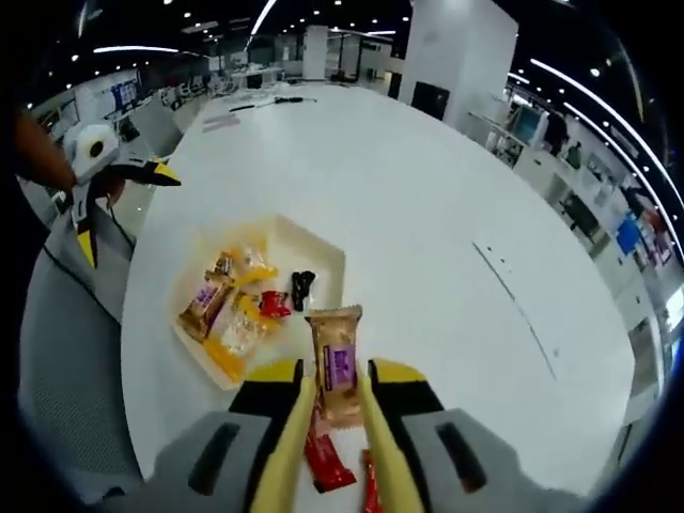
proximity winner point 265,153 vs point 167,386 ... point 167,386
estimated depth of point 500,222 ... 15.9 inches
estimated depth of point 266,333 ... 8.6 inches
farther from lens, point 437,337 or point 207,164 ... point 207,164
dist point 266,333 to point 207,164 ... 18.2 inches
